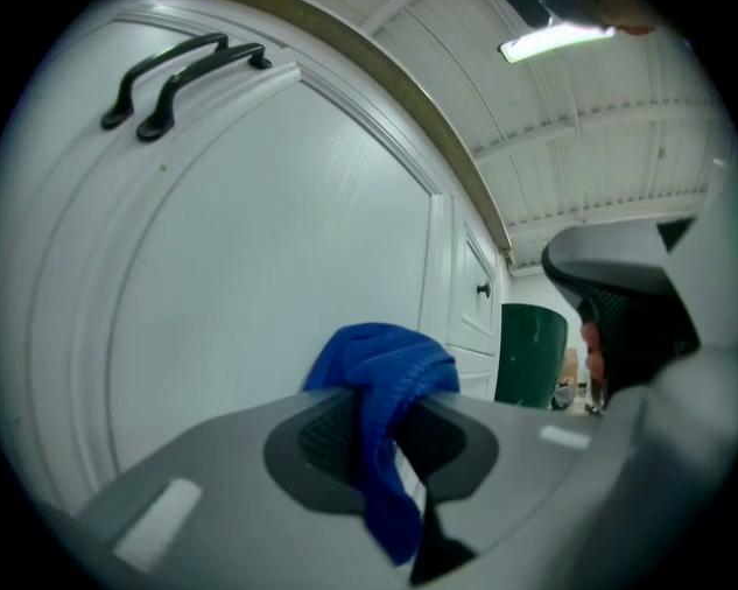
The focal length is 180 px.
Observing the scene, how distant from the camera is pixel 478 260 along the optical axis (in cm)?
30.4

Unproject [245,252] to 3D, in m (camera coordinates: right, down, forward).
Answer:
(-0.061, -0.021, 0.075)

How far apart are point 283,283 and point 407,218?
132 mm

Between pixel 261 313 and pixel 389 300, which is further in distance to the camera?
pixel 389 300

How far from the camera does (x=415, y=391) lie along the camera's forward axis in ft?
0.278

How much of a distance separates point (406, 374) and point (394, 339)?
2.5cm

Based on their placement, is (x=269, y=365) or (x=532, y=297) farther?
(x=532, y=297)

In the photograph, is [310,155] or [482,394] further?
[482,394]

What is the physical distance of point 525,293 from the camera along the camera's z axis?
3.348m

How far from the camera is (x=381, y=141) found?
14.8cm

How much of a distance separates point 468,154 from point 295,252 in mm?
357

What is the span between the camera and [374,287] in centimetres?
12.8

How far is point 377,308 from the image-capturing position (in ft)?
0.419

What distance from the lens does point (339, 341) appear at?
11.0 cm

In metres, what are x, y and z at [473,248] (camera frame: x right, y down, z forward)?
(0.186, -0.082, 0.279)

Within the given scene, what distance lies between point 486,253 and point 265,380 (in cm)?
44.2

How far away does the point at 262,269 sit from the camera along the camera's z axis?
8.0 centimetres

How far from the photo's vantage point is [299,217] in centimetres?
9.4

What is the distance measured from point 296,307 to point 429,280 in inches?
5.19

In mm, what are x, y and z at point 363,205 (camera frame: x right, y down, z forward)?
(-5, -69, 127)

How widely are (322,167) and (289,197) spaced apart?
38 millimetres

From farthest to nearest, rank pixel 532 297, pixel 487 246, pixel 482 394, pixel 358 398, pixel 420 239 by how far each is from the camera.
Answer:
pixel 532 297
pixel 487 246
pixel 482 394
pixel 420 239
pixel 358 398

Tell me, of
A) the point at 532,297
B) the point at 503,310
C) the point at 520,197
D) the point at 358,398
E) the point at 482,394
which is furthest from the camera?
the point at 532,297
